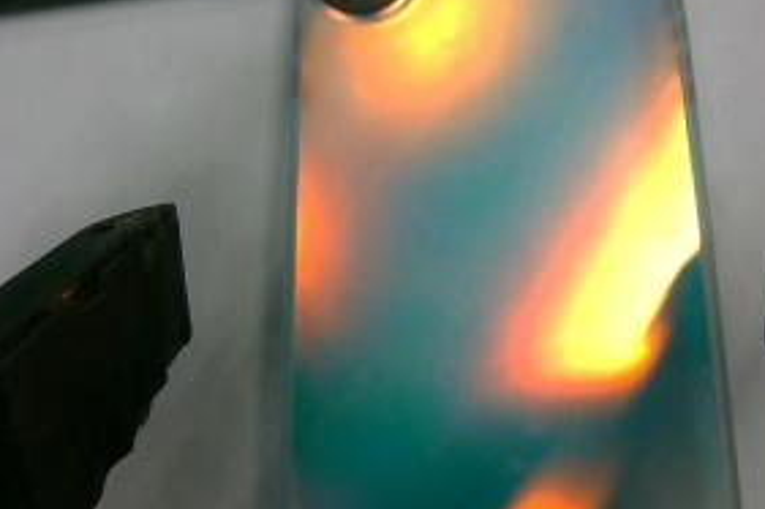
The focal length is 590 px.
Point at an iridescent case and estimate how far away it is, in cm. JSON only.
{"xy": [513, 390], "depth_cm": 9.9}
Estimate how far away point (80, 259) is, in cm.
6.9
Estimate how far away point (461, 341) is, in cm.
10.1
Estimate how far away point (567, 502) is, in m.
0.10
